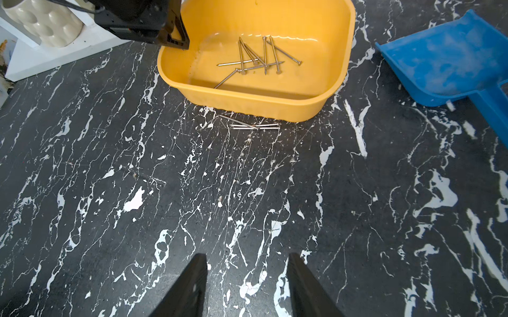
**Question:** Project the fingertip-to-nail at (279, 71) vector onto the approach axis: how long is it? In centimeters, please.
**Answer:** 24.6 cm

**Question:** What vertical offset, in the gripper frame, lies between the nail at (279, 71) and the gripper's approach axis? In centimeters, please.
**Answer:** 7.9 cm up

**Question:** Does the dustpan at (448, 63) appear on the right-hand side relative to the gripper?
**Answer:** Yes

**Question:** I need to center on the nail at (279, 71). Shift left or right?
**Answer:** Right

**Question:** what is distance of the dustpan at (448, 63) to the camera
In centimeters, please.
**Answer:** 23.1 cm

